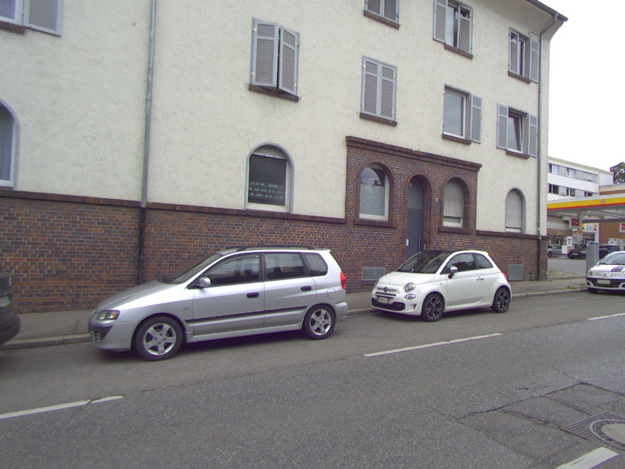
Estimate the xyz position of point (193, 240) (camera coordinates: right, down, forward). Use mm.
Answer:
(-2891, 146, 9721)

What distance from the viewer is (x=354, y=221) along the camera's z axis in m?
11.9

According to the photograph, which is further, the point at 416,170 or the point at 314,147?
the point at 416,170

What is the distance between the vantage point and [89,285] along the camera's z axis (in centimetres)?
869

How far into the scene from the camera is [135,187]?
917 cm

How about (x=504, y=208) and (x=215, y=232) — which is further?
(x=504, y=208)

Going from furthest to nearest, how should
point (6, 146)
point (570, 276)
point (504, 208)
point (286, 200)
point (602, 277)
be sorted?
point (570, 276)
point (504, 208)
point (602, 277)
point (286, 200)
point (6, 146)

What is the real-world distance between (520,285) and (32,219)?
13962 mm

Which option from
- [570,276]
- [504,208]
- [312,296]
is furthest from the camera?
[570,276]

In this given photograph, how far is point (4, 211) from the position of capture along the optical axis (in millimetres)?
8072

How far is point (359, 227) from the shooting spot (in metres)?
12.0

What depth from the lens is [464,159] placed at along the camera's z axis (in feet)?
45.7

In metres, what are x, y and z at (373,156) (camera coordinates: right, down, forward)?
(1.91, -2.33, 12.11)

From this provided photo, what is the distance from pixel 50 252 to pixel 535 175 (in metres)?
17.0

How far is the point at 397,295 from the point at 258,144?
5433 mm

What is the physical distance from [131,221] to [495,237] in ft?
41.3

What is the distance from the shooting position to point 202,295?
5739 mm

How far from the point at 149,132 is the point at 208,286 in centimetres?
515

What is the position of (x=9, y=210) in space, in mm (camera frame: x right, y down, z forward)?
(-5974, -461, 8103)

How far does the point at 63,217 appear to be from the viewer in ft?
27.9

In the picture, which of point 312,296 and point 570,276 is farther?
point 570,276

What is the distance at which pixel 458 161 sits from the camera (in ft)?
45.6

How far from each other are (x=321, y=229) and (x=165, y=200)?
424 cm
